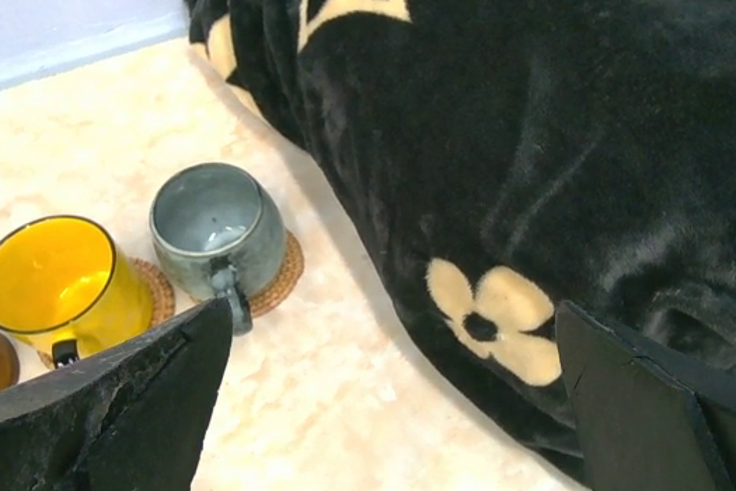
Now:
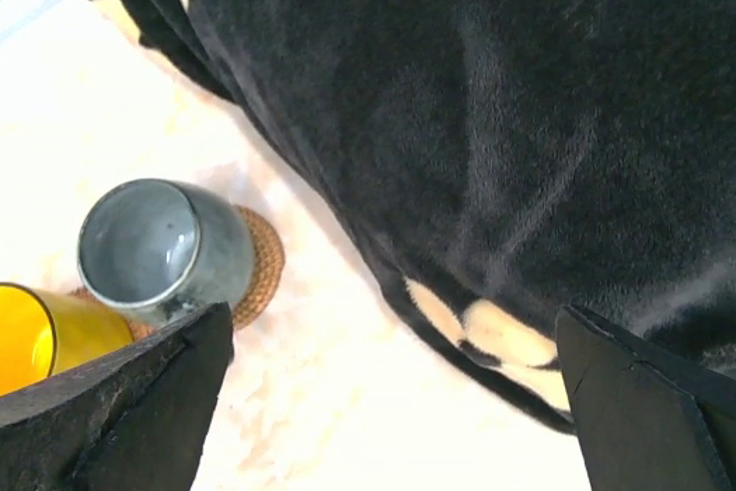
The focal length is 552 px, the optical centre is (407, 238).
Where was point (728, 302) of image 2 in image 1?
[673, 262]
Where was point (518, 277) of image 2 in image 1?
[535, 231]
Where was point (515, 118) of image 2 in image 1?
[555, 118]
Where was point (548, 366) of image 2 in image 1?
[539, 332]
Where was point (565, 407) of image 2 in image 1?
[543, 386]
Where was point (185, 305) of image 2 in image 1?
[231, 266]
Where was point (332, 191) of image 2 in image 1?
[388, 188]
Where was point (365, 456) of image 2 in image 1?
[341, 446]
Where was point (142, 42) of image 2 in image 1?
[229, 80]
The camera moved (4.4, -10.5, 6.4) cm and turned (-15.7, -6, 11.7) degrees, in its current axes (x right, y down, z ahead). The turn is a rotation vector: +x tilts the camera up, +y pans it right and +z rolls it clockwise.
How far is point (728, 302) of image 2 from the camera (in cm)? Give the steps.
Same point in image 1: (673, 262)
Lens distortion: small
With the camera's turn undone = (673, 262) rotated by (15.7, 6, -11.7) degrees = (744, 39)
Parallax in y = 39 - 302 = -263 px
Pixels from centre = 39 - 238 = -199 px
Depth = (focal length * move down - pixels from centre * move ahead) / parallax = (552 * (-10.5) - (-199) * 6.4) / (-263) = (-5796 - (-1273.6)) / (-263) = -4522.4 / (-263) = 17.2 cm
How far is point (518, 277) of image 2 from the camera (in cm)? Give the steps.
Same point in image 1: (535, 231)
Lens distortion: small
With the camera's turn undone = (535, 231) rotated by (15.7, 6, -11.7) degrees = (585, 39)
Parallax in y = 39 - 277 = -238 px
Pixels from centre = 39 - 238 = -199 px
Depth = (focal length * move down - pixels from centre * move ahead) / parallax = (552 * (-10.5) - (-199) * 6.4) / (-238) = (-5796 - (-1273.6)) / (-238) = -4522.4 / (-238) = 19.0 cm
